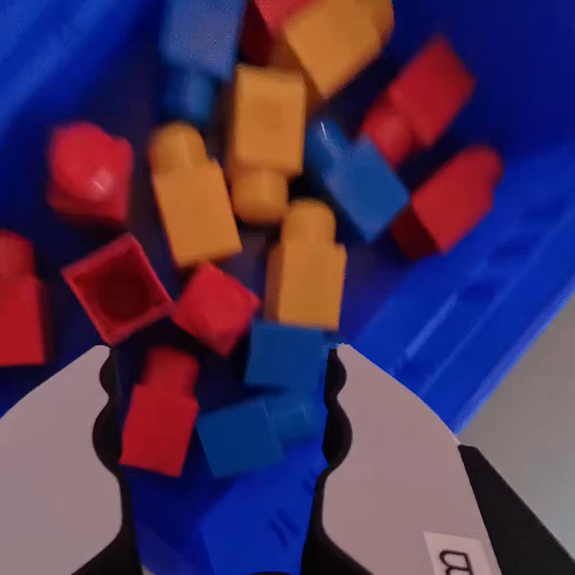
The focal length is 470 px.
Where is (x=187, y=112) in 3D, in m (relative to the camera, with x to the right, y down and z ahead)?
(-0.048, -0.074, 0.226)

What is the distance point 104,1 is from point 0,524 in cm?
19.6

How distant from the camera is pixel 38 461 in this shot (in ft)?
0.25

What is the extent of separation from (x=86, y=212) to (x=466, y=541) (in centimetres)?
18.5

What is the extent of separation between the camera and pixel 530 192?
263 mm

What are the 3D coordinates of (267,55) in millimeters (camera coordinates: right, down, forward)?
(-13, -107, 255)

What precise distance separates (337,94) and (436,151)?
2.56 inches

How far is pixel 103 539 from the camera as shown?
0.204 ft

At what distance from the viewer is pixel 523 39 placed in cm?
24.4

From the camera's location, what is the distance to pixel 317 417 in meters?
0.23

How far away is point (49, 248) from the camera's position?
0.23 metres

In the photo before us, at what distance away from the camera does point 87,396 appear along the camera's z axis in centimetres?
9.5

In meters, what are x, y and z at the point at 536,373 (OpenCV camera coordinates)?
(0.156, 0.060, 0.317)

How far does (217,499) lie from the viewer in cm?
24.1

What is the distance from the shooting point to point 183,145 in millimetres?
222
